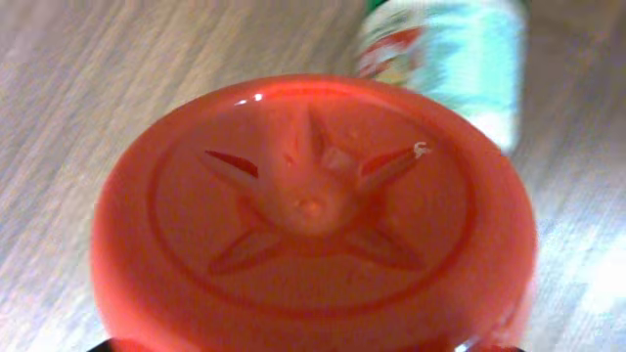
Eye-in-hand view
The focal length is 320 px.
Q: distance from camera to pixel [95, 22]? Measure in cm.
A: around 20.4 cm
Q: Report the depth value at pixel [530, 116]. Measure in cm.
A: around 17.2 cm
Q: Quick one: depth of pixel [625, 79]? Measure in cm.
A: around 17.1 cm
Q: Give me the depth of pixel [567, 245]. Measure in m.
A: around 0.164 m
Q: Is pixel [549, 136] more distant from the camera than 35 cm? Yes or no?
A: no
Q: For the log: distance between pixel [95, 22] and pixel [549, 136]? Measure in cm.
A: around 28.3 cm
